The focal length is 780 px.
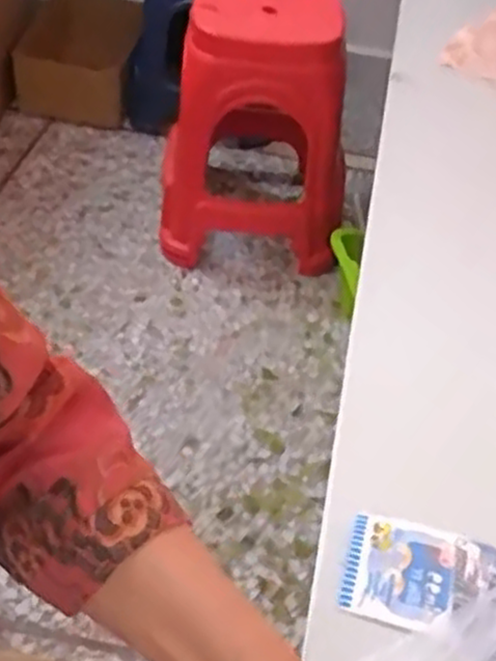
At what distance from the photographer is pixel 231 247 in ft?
5.171

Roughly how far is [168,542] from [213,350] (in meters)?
1.053

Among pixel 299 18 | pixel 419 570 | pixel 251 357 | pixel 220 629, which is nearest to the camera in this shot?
pixel 220 629

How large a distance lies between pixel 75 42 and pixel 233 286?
0.745m

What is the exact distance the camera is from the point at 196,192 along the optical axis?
4.678ft

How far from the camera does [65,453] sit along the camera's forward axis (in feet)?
1.170

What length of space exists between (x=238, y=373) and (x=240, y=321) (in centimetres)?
13.2

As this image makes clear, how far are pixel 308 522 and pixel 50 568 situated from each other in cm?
90.4

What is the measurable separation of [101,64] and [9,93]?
0.226 metres

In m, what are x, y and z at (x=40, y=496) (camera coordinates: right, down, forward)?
(-0.094, 0.075, 0.360)

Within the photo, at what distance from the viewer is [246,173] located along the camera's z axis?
5.637ft

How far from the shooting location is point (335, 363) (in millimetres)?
1433

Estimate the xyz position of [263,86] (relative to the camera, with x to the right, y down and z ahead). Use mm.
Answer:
(25, -403, 1285)

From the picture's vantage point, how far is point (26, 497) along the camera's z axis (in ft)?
1.201

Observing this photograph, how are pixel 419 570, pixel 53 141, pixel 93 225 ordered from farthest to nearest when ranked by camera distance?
pixel 53 141 > pixel 93 225 > pixel 419 570

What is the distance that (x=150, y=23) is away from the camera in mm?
1729

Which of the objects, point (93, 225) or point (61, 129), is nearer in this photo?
point (93, 225)

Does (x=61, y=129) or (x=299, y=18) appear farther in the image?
(x=61, y=129)

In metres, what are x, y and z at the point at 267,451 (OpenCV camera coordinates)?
(0.031, 0.198, 1.286)

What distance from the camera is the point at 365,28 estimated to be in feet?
4.706

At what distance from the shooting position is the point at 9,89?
1.814 meters

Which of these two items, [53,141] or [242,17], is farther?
[53,141]
